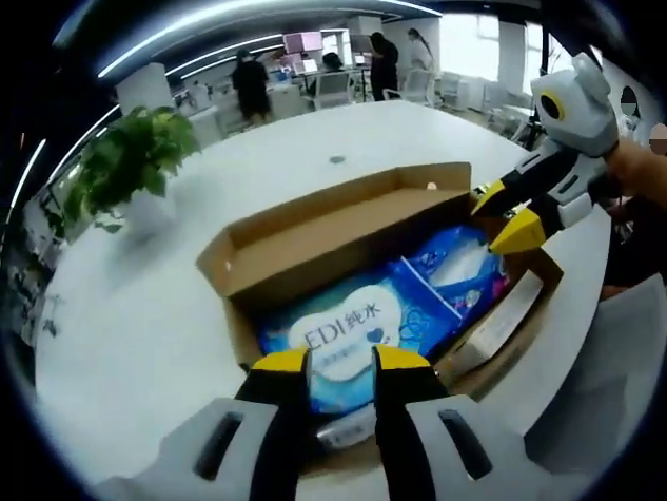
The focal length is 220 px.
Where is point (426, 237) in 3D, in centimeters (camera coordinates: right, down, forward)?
(10.3, -1.4, 23.3)

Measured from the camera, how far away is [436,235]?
0.229 meters

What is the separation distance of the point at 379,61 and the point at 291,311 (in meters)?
3.295

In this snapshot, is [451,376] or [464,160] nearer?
[451,376]

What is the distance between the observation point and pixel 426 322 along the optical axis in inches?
7.34

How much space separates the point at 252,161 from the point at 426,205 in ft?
1.705

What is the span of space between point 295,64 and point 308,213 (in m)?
3.386

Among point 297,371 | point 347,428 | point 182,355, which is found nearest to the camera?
point 297,371

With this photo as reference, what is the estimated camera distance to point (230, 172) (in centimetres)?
54.8

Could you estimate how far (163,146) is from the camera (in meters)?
0.332

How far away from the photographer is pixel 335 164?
1.590 ft

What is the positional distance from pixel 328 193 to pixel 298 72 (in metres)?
3.335

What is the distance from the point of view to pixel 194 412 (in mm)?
168

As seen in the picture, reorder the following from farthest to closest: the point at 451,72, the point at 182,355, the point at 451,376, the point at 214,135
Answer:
the point at 451,72
the point at 214,135
the point at 182,355
the point at 451,376

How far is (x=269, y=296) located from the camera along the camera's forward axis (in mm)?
189

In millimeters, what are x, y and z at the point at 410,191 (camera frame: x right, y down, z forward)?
(119, -92, 323)

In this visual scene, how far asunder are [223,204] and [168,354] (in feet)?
1.070

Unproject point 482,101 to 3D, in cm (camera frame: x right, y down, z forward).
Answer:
(302.6, -307.7, 304.2)

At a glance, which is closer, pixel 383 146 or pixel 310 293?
pixel 310 293

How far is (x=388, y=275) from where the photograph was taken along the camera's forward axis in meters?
0.220

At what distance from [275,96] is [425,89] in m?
1.933

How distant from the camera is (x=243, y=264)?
0.228 m

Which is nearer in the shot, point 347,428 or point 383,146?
point 347,428
